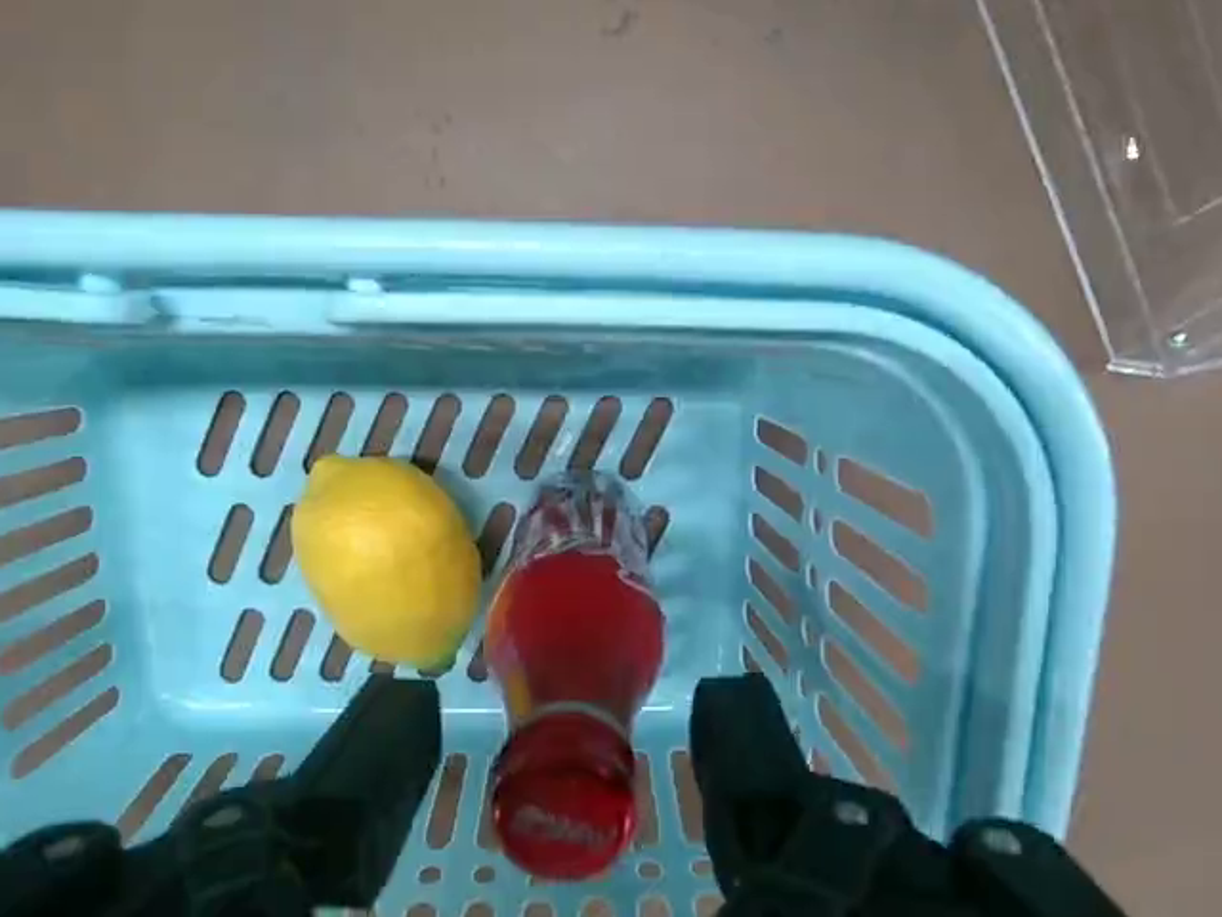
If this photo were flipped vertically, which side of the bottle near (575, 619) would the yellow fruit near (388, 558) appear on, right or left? left
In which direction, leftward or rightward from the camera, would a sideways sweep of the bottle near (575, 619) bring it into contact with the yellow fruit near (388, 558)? leftward
